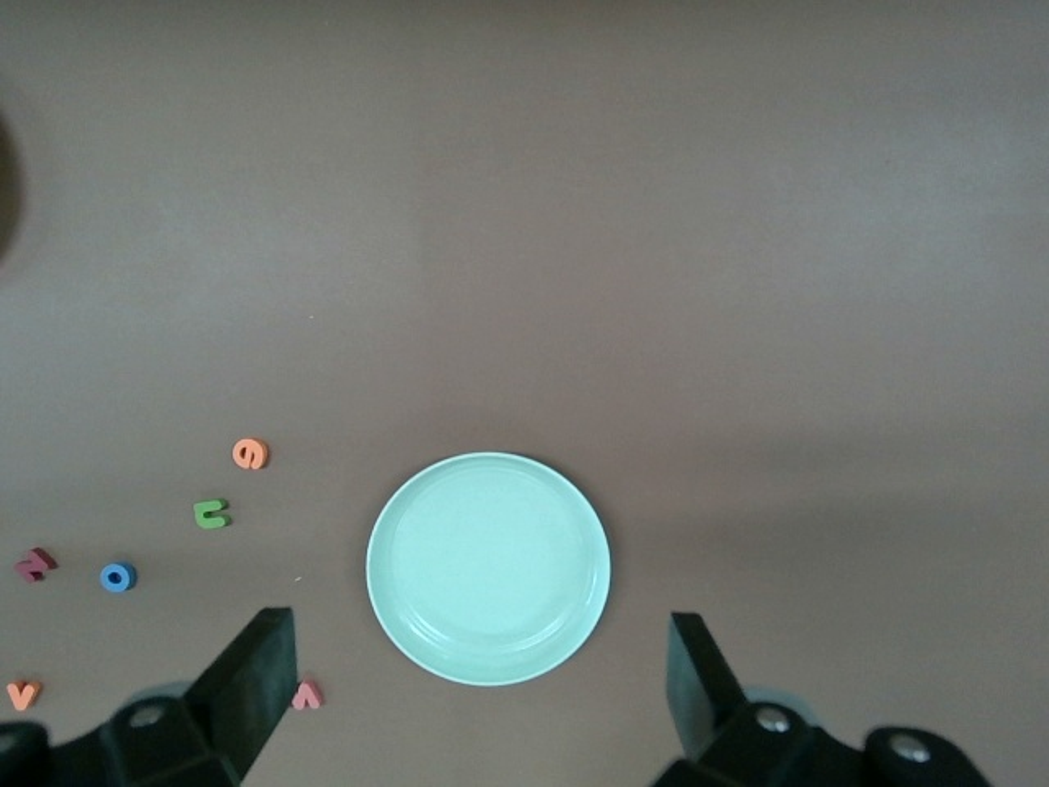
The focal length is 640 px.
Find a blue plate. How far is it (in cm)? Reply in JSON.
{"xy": [489, 564], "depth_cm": 53.1}
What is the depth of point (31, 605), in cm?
54.6
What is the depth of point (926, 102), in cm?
49.3
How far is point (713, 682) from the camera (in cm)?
11.6
